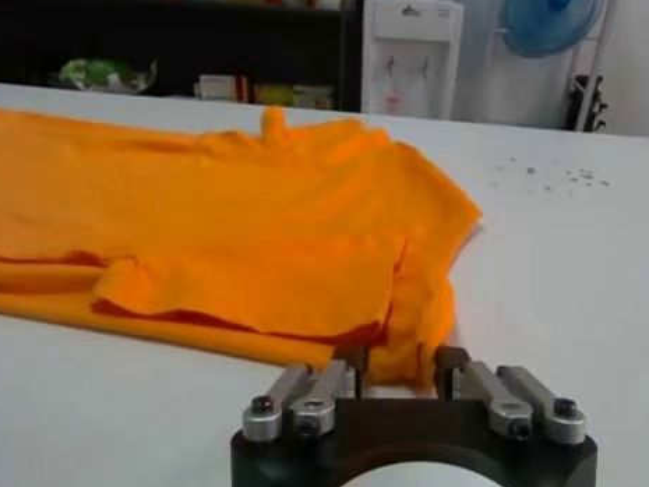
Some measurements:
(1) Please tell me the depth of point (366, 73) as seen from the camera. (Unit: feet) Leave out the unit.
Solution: 4.8
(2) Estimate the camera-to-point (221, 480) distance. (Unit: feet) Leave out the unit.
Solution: 0.6
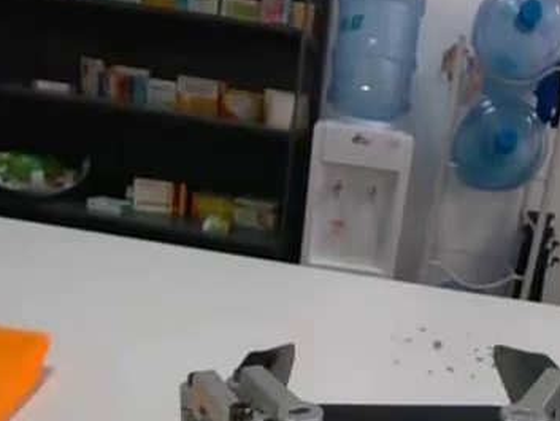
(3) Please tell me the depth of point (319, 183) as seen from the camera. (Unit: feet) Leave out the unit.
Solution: 5.2
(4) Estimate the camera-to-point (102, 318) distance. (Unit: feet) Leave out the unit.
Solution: 1.7
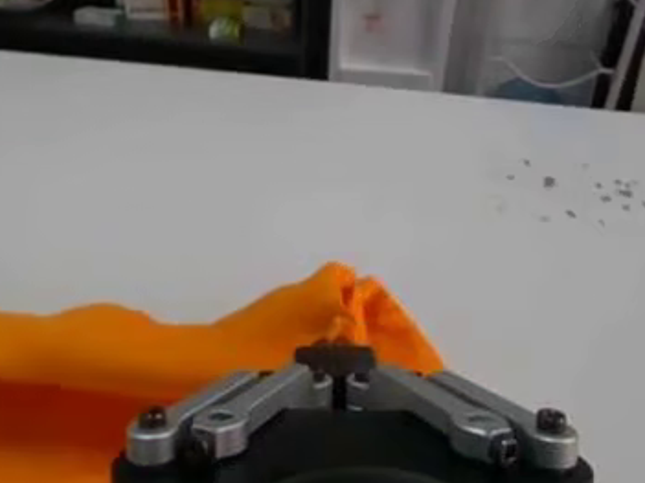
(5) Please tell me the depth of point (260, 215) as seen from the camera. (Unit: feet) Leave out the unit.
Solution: 1.4
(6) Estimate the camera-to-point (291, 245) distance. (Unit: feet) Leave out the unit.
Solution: 1.3
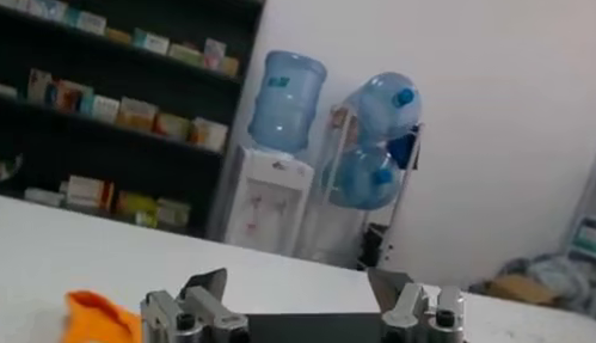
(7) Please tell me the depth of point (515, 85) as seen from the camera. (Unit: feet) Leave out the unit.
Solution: 7.2
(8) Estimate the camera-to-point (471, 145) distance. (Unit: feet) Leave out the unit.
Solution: 7.2
